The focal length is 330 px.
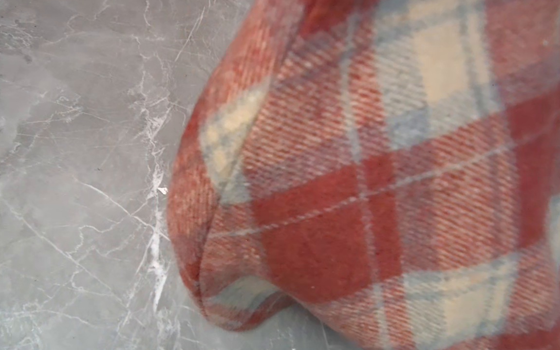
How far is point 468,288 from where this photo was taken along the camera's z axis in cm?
12.9

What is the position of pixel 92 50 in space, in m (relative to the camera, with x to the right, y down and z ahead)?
(-0.188, -0.117, 0.311)

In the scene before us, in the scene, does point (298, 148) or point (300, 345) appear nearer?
point (298, 148)

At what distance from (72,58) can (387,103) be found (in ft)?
1.033

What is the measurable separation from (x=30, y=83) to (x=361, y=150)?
0.299m

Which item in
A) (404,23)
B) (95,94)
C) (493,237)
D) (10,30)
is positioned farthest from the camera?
(10,30)

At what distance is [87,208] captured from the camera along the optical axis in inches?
8.18

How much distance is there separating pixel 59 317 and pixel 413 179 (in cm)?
18.8

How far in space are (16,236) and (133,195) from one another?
79 millimetres

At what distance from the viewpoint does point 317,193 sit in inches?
4.14

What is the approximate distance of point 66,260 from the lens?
18.2cm

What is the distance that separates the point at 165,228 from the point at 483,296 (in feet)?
0.569

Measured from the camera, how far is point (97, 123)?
0.256 metres

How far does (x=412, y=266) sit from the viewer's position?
0.122 metres

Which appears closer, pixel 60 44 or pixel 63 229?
pixel 63 229

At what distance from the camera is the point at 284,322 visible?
0.202 m

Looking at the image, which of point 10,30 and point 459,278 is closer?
point 459,278

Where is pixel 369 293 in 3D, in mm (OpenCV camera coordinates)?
(31, 41, 124)

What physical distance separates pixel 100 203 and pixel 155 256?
5.7cm

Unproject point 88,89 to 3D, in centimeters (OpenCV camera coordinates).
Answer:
(-17.3, -7.3, 27.7)

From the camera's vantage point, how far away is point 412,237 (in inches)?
4.64

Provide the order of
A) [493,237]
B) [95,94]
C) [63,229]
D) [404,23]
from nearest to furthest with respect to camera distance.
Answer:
[404,23]
[493,237]
[63,229]
[95,94]

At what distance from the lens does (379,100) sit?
10.0 centimetres
